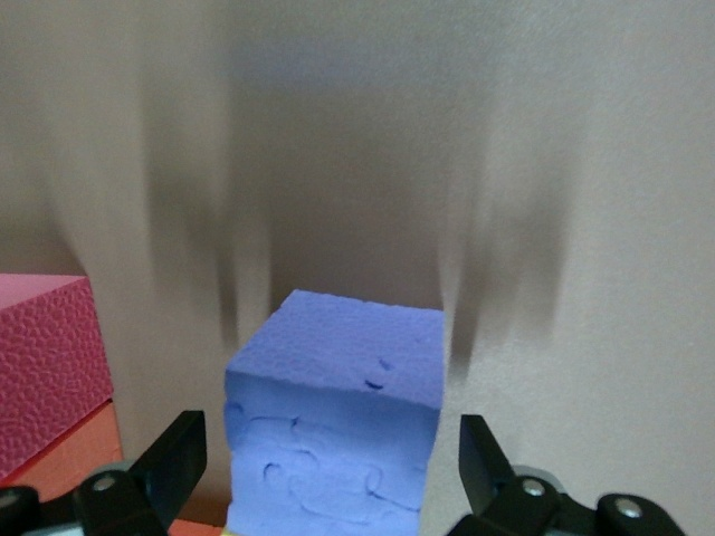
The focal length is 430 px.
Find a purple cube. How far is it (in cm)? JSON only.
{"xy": [332, 420], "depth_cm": 11.3}
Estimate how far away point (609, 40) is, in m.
0.129
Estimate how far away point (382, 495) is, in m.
0.117
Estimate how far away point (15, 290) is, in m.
0.169
